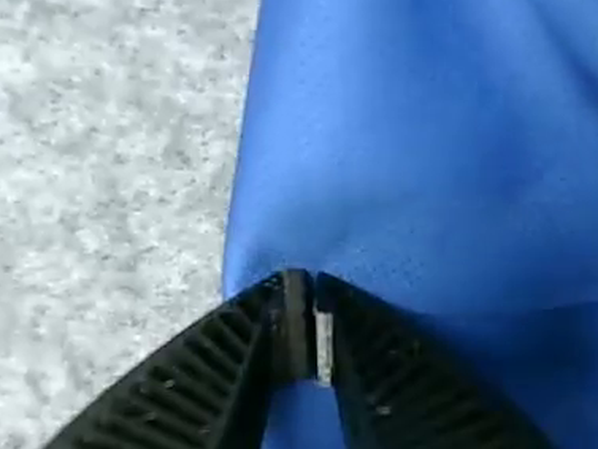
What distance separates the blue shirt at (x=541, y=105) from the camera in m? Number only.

0.11

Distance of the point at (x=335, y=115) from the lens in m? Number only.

0.11

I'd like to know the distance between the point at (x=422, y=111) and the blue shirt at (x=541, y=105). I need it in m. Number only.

0.02

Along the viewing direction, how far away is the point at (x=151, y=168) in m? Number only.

0.11

